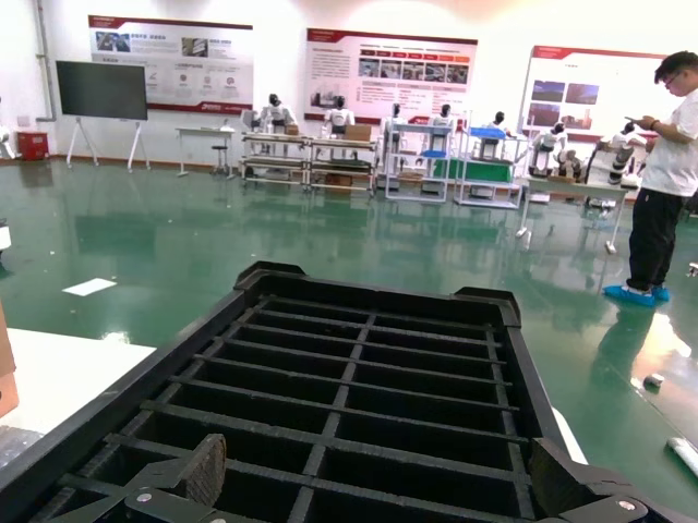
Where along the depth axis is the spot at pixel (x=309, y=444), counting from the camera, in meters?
I'd say 0.309 m.
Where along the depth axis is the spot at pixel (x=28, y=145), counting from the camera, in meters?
I'd say 6.658 m.
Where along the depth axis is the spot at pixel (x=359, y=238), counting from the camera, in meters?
I'd say 4.152 m.
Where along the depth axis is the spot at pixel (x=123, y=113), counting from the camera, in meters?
I'd say 6.642 m.
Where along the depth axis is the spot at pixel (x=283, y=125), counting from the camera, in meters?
I'd say 6.488 m.
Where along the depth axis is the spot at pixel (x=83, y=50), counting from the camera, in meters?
I'd say 6.759 m.
